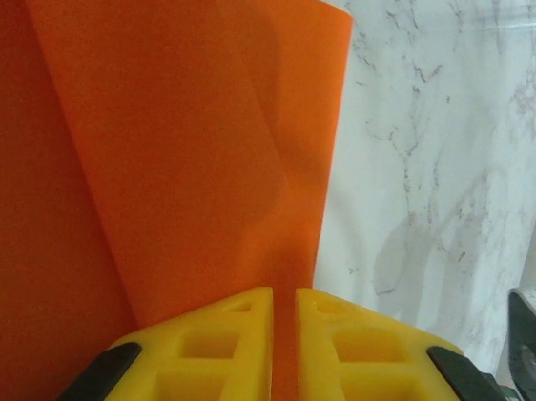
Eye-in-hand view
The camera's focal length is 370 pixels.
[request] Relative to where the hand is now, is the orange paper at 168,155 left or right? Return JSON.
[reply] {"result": "left"}
